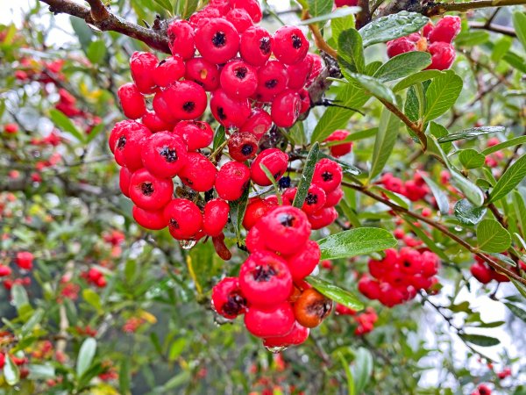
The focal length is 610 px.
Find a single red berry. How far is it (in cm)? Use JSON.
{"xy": [181, 102], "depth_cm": 10.6}
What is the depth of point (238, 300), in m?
0.094
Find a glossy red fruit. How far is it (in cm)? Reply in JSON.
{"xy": [285, 229], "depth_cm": 9.0}
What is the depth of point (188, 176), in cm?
10.6
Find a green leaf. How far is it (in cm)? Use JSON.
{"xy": [356, 242], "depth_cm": 10.1}
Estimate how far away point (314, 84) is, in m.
0.123
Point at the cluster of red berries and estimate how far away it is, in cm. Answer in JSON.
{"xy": [275, 281], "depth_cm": 8.7}
